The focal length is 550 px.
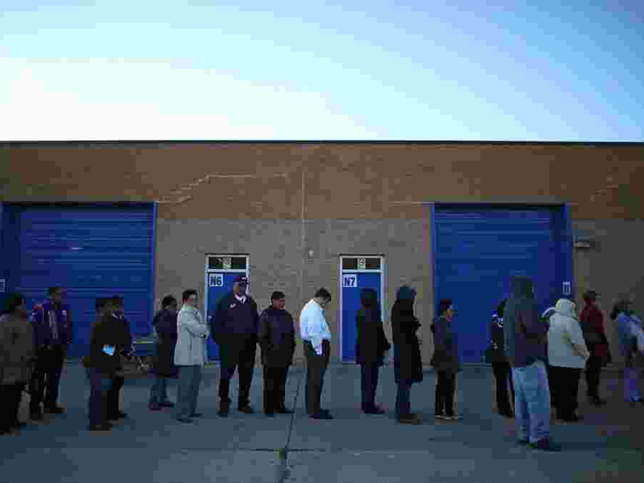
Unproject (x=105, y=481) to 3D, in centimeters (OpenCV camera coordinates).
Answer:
(-196, 218, 491)

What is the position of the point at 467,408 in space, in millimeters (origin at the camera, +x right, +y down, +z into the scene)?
(2274, 2624, 8647)

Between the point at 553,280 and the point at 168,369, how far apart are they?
408 inches

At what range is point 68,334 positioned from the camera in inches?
319

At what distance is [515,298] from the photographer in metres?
6.33

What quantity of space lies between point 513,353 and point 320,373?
2.86 metres

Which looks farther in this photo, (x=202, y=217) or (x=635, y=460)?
(x=202, y=217)

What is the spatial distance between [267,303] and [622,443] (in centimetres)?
890

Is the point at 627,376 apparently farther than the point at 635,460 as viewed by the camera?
Yes

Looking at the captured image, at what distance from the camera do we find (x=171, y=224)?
46.1ft

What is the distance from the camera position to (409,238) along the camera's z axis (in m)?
14.1

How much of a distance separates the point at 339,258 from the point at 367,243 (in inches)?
32.1

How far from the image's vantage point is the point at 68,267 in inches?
560

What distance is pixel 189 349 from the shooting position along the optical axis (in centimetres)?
767

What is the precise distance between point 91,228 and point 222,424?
8.89 meters

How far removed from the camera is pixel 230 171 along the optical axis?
14225 millimetres

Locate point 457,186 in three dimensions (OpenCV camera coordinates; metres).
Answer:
(3.52, -1.42, 14.29)

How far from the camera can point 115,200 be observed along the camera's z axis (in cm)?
1411

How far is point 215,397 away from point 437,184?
26.2 ft

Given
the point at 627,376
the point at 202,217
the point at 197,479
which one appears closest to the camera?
the point at 197,479

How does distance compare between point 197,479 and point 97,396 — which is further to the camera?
point 97,396

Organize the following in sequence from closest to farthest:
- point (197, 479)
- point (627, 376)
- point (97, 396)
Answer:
point (197, 479), point (97, 396), point (627, 376)

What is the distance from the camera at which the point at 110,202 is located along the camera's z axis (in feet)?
46.3
